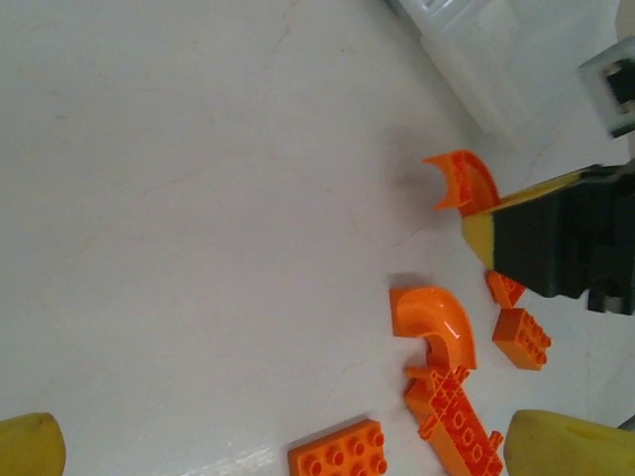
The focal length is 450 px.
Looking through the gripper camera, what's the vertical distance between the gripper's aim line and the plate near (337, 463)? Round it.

13cm down

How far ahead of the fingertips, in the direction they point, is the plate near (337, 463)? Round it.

10cm

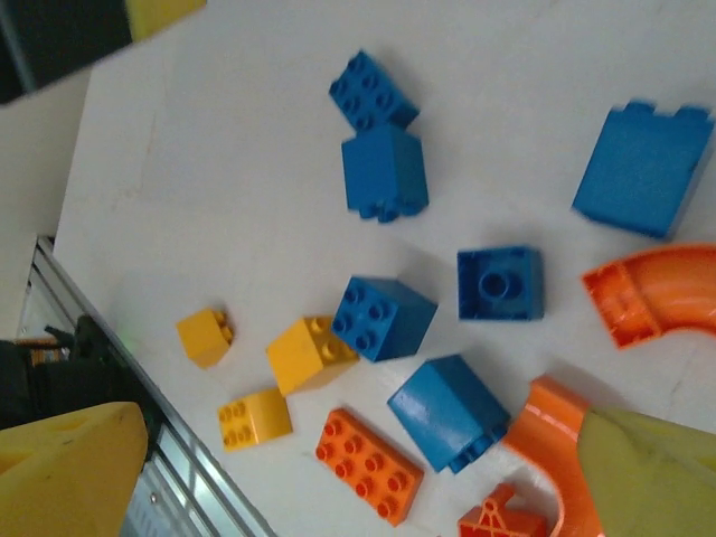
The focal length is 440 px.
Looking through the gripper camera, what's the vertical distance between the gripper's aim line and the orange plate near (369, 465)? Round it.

13cm down

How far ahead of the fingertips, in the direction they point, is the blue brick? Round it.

7cm

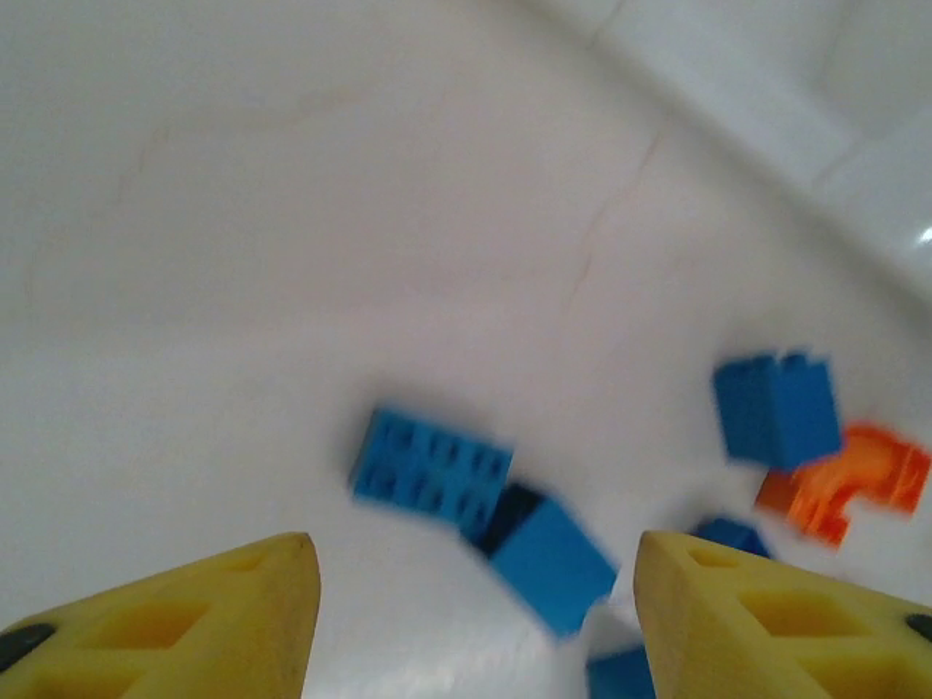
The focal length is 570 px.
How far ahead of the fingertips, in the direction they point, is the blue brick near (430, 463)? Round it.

8cm

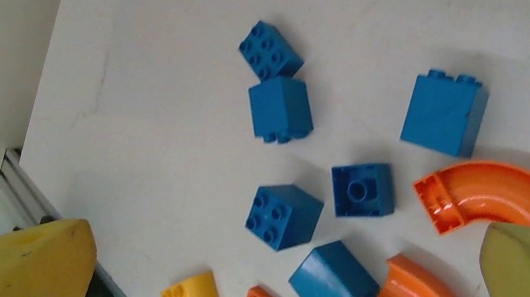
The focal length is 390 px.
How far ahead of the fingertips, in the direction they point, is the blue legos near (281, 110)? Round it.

17cm

